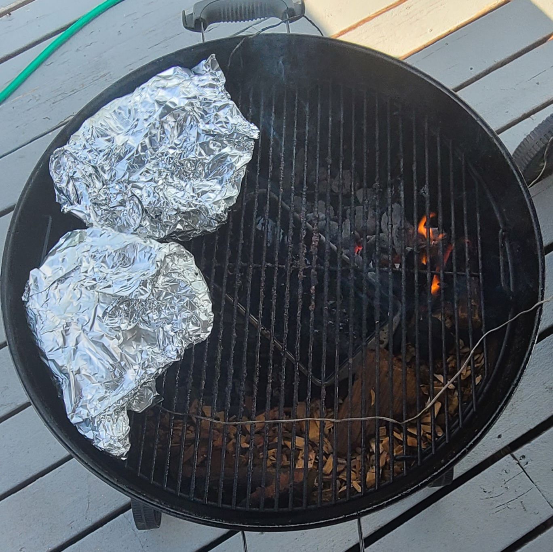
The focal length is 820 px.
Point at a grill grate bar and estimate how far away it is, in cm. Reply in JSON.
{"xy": [327, 284], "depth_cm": 94.5}
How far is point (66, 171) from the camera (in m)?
0.91
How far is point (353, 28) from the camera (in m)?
1.19
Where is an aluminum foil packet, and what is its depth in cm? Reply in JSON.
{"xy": [114, 324], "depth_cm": 86.7}
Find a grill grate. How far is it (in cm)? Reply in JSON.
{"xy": [328, 304], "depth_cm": 97.1}
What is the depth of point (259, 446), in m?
0.95
